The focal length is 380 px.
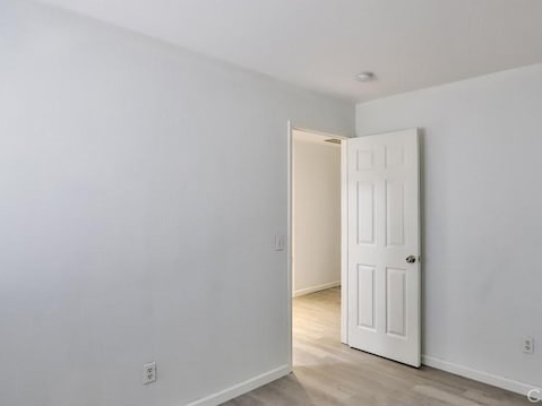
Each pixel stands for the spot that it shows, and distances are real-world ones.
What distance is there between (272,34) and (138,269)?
1.59 metres

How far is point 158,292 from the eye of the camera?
2.39 metres

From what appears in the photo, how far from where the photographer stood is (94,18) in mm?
2122

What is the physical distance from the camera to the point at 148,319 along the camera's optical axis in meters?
2.35

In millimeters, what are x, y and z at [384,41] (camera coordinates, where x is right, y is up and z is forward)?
(686, 978, 2279)

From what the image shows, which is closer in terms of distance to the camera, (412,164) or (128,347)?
(128,347)

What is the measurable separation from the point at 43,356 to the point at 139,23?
1827 millimetres

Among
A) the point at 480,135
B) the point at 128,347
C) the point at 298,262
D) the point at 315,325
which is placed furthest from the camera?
the point at 298,262

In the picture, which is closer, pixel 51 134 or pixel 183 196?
pixel 51 134

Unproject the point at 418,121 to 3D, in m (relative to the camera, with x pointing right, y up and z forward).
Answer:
(1.30, 0.72, 3.31)

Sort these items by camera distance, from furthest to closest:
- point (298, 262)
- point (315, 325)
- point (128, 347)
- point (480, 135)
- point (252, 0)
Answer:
point (298, 262) > point (315, 325) > point (480, 135) > point (128, 347) > point (252, 0)

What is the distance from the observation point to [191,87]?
2557mm

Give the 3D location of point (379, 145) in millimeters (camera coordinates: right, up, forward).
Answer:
(993, 526, 3440)

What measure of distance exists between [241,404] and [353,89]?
2.63 m

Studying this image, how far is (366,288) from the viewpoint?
3.54 meters

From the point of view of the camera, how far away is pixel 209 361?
103 inches

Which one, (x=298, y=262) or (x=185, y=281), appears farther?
(x=298, y=262)

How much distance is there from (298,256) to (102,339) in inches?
163

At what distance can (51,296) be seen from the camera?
199 cm

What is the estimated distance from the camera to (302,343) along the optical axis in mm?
3827

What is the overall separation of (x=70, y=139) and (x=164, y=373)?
1.49 m

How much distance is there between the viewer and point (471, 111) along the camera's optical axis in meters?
2.98

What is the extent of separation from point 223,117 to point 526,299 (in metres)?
2.55
